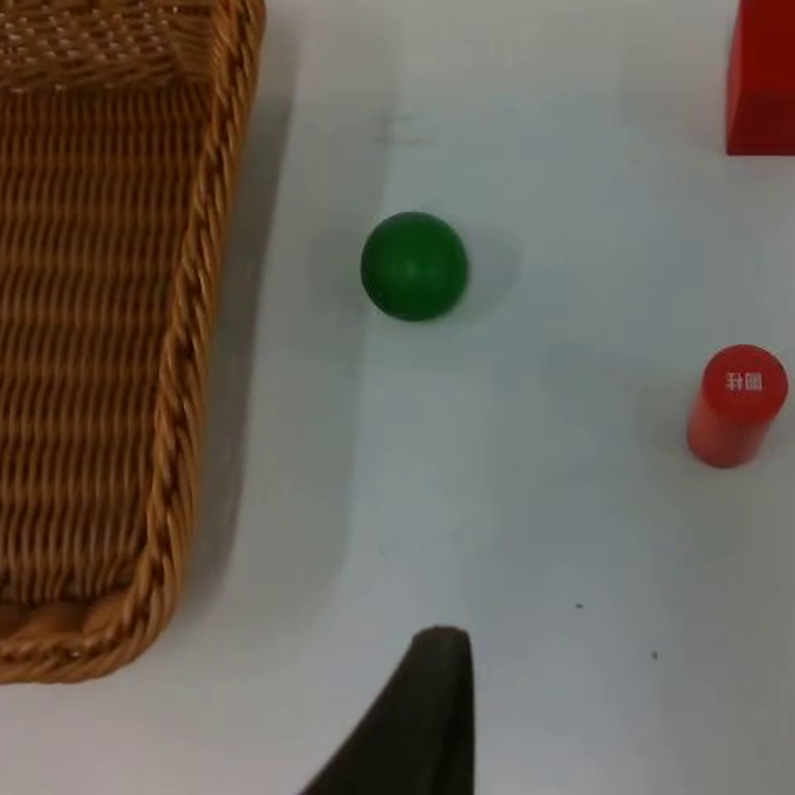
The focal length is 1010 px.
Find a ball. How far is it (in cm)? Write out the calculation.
Position in the image: (414, 264)
Opposite edges: (414, 212), (414, 322)
Apparent size = 322 - 212 = 110 px
Real size ≈ 4.3 cm
Distance = focal length · real size / apparent size = 1010 · 4.3 / 110 = 39.5 cm
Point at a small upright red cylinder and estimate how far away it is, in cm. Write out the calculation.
Position in the image: (734, 408)
Opposite edges: (695, 392), (772, 420)
Apparent size = √((772 - 695)² + (420 - 392)²) = 82 px
Real size ≈ 2.7 cm
Distance = focal length · real size / apparent size = 1010 · 2.7 / 82 = 33.3 cm
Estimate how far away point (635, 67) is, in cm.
46.0
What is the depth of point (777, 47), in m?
0.399
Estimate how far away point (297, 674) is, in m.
0.381
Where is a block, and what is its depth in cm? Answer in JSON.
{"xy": [792, 77], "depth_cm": 39.4}
